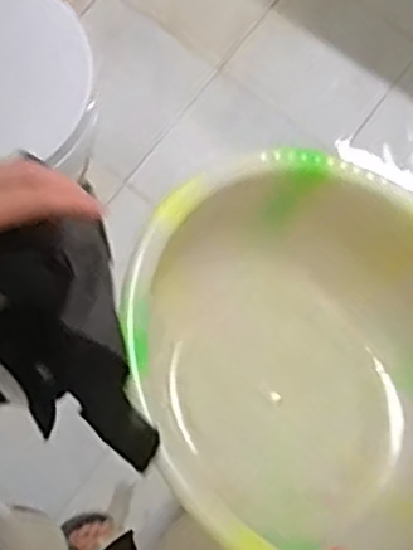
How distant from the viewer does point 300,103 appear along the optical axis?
154.4cm

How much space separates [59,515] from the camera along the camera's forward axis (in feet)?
4.629

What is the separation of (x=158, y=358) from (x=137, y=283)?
14.1 centimetres

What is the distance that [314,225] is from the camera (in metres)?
0.745

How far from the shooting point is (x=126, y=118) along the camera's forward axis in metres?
1.515

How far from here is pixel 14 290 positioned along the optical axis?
0.408 m

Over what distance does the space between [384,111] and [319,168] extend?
88.9 centimetres

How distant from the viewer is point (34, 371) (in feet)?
1.408

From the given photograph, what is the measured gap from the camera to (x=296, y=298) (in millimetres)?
757

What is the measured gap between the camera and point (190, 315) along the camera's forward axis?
749 mm

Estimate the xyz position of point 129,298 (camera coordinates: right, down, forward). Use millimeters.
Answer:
(-58, 17, 585)

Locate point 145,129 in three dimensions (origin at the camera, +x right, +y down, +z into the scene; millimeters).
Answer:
(-120, -291, 1516)

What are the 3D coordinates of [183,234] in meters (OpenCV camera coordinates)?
(-0.022, -0.039, 0.735)

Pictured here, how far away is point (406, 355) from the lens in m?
0.785

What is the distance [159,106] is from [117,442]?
3.632 ft
